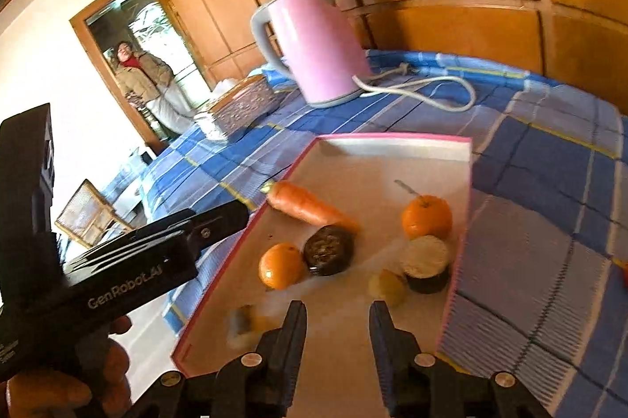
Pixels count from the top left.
From the camera's viewpoint, the closer of the carrot and the pink kettle is the carrot.
The depth at the blue checked cloth is 19.3cm.
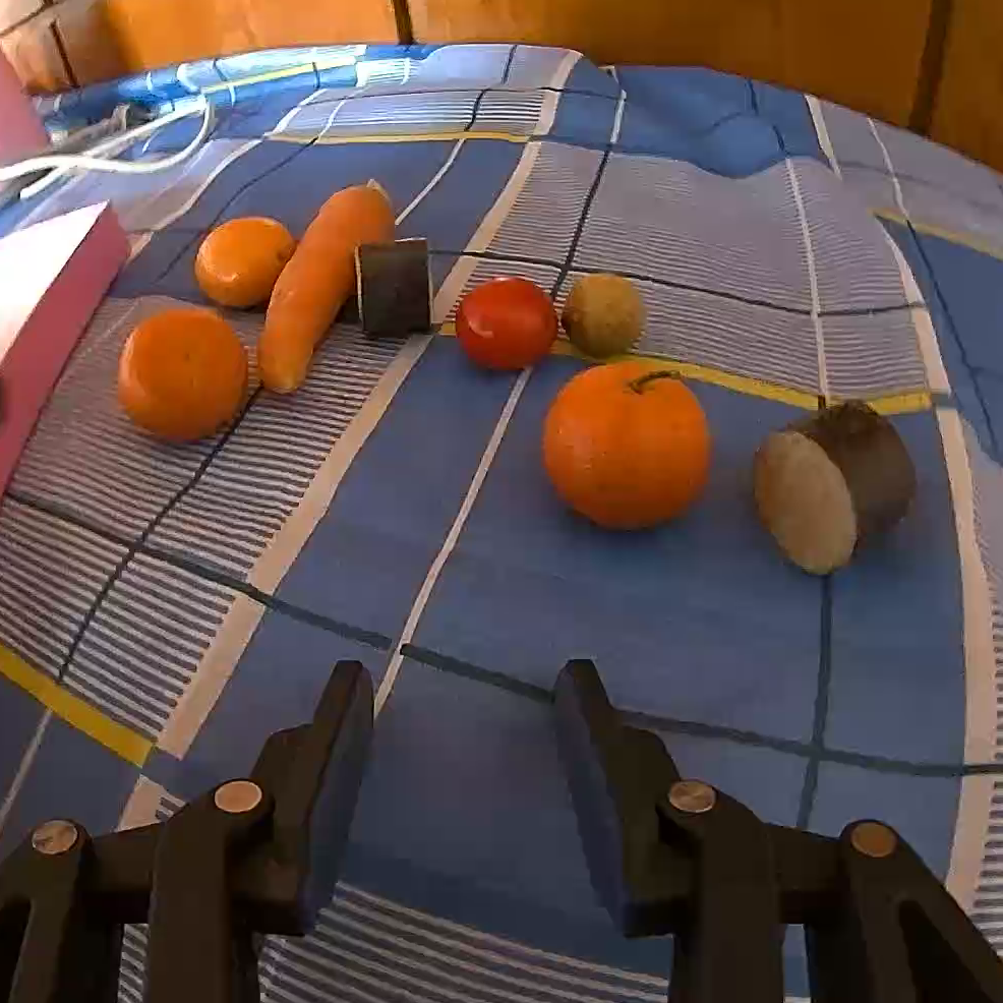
From the camera's viewpoint, the closer of the blue checked bedspread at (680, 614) and the tomato is the blue checked bedspread.
The depth at the small brownish fruit is 17.5cm.
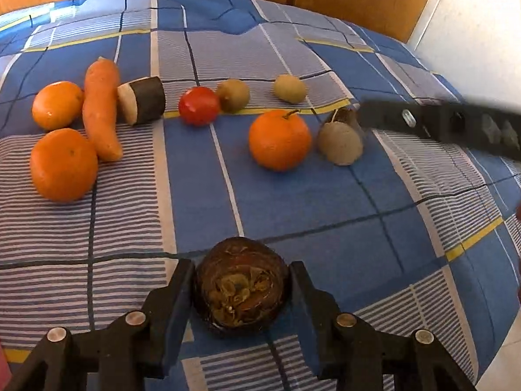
From the camera's viewpoint, the closer of the dark brown halved fruit and the blue checked bedspread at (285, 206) is the dark brown halved fruit.
